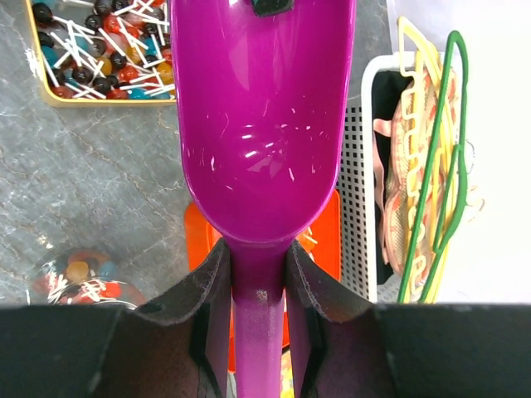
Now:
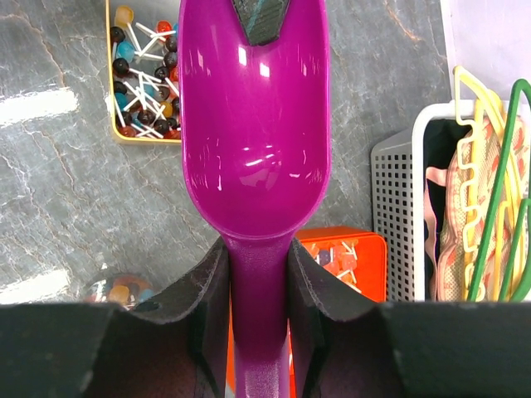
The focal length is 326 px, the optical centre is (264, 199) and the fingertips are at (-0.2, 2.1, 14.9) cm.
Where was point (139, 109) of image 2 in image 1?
[73, 66]
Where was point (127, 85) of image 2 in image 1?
[55, 37]
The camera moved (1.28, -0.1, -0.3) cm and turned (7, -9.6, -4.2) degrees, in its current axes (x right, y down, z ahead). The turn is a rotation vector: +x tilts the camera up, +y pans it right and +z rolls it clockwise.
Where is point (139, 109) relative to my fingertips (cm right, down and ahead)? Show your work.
Match in image 1: (73, 66)
Lens distortion: small, but the shift is too small to rely on once the turn is undone
Estimated depth ≈ 28.7 cm
Right of the camera = (x - centre x) * depth / focal length = (139 - 264) * 28.7 / 326 = -11.0 cm
Down from the camera = (y - centre y) * depth / focal length = (109 - 199) * 28.7 / 326 = -7.9 cm
From the fingertips = (right, down, depth) - fingertips = (-11.0, -7.9, 28.7) - (-0.2, 2.1, 14.9) = (-10.8, -10.0, 13.8) cm
Is that point where the fingertips would close? no
